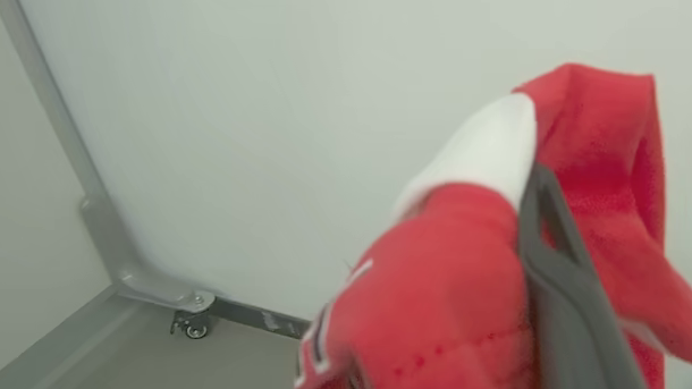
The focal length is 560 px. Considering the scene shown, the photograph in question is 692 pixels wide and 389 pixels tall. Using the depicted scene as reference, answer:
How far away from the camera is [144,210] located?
1012 millimetres

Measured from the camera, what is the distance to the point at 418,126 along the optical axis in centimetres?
59.7

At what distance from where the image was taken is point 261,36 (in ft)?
2.18

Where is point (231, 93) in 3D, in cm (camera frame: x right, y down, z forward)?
(-13.8, -12.7, 74.4)

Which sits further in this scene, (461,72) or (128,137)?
(128,137)

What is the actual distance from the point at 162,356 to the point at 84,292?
0.17m

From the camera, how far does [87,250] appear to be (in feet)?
3.38

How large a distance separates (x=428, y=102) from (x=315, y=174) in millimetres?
211

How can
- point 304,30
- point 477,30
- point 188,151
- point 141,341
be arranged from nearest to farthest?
point 477,30 → point 304,30 → point 188,151 → point 141,341

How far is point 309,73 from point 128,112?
0.36m

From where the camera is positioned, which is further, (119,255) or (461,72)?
(119,255)

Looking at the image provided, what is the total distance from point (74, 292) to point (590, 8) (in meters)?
0.92

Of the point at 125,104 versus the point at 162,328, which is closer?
the point at 125,104

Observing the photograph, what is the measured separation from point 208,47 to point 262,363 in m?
0.49

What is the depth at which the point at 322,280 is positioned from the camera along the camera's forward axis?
84.4 centimetres

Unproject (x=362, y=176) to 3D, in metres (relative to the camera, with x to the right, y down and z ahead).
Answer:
(0.021, -0.022, 0.687)

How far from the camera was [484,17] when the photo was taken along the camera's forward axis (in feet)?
1.59

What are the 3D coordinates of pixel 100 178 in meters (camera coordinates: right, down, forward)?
(-0.392, -0.029, 1.028)

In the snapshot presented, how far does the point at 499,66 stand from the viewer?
50.0 cm

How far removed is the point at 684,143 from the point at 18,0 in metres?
0.91

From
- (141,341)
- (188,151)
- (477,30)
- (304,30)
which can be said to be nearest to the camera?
(477,30)

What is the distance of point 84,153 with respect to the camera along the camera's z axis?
3.284 ft

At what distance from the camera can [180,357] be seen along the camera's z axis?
1.00 metres
